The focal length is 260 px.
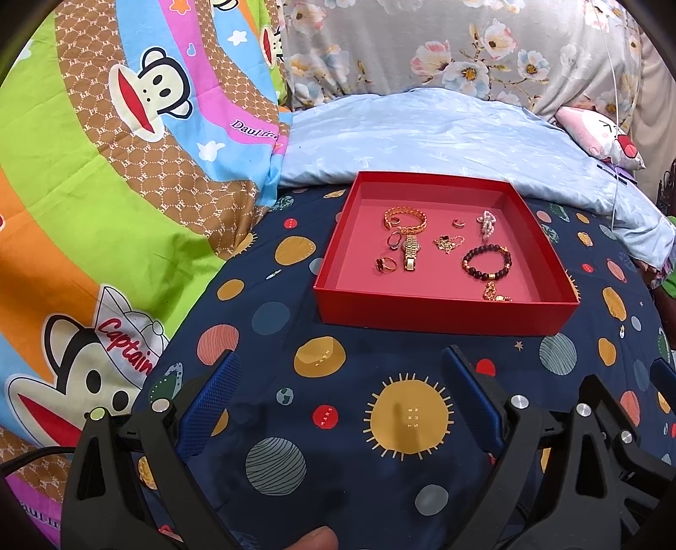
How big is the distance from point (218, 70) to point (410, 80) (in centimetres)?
80.6

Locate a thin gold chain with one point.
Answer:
(448, 243)

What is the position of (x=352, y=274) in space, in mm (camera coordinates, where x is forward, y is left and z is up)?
(283, -16, 0)

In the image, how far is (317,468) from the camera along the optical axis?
0.148 metres

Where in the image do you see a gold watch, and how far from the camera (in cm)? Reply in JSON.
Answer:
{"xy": [411, 253], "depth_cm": 28.4}

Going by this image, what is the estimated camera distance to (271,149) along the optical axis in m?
0.451

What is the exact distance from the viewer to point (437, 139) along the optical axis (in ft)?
1.680

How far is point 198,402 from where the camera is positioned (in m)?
0.069

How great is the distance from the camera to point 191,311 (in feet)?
0.896

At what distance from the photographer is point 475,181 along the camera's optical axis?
1.098 ft

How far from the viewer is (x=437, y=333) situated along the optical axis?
21.7cm

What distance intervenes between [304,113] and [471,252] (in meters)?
0.793

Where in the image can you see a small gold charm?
(493, 295)

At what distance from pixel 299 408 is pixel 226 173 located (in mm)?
383

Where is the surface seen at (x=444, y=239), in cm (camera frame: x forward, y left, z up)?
(30.6, -13.4, 4.5)

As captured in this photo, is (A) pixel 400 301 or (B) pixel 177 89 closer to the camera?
(A) pixel 400 301

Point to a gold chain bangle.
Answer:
[404,221]

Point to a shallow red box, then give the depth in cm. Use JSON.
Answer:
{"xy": [444, 313], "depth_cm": 19.5}

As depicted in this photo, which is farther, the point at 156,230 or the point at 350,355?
the point at 156,230

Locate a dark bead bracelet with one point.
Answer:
(487, 261)

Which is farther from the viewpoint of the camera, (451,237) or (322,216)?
(322,216)

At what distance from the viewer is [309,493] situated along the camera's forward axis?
0.438 feet

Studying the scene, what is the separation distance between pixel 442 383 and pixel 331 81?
1.199 metres
